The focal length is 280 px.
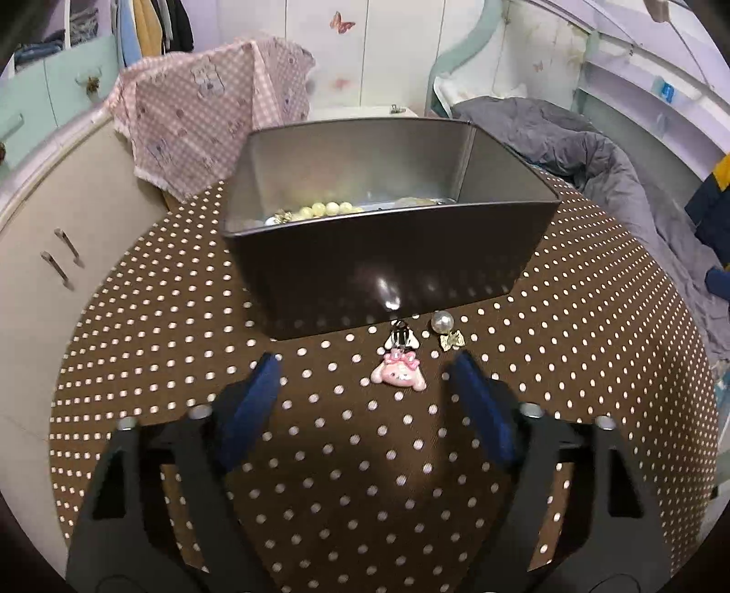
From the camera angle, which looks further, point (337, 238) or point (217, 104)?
point (217, 104)

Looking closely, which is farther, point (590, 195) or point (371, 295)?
point (590, 195)

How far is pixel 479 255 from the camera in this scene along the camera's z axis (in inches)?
4.37

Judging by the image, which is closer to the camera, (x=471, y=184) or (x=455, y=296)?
(x=455, y=296)

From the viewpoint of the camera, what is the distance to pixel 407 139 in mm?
157

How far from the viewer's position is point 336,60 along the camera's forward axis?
1.091 metres

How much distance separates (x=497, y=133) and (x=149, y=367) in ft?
4.189

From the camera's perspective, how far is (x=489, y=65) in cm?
114.2

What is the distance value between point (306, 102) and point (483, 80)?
1.020 m

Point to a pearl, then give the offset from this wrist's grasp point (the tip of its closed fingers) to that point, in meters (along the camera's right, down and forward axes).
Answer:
(441, 320), offset (0.036, -0.017, -0.002)

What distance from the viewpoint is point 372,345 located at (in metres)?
0.129

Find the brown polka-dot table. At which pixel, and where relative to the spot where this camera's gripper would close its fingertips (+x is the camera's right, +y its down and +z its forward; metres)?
[320, 456], offset (-0.018, 0.035, -0.035)

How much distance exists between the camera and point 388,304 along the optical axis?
12.5 cm

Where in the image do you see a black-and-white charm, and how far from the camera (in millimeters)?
[402, 339], 127 millimeters

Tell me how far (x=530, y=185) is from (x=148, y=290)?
0.767 ft

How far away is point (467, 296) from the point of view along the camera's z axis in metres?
0.136

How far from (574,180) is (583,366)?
1.111 meters

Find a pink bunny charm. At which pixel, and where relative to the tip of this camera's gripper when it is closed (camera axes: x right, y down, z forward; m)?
(398, 372), offset (0.014, 0.003, -0.017)

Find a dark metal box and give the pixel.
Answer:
(388, 256)

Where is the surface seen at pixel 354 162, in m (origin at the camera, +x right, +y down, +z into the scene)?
(-0.007, -0.073, 0.161)

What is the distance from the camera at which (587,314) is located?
14.3 centimetres

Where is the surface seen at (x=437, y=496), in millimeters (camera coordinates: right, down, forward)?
(28, 85, 85)
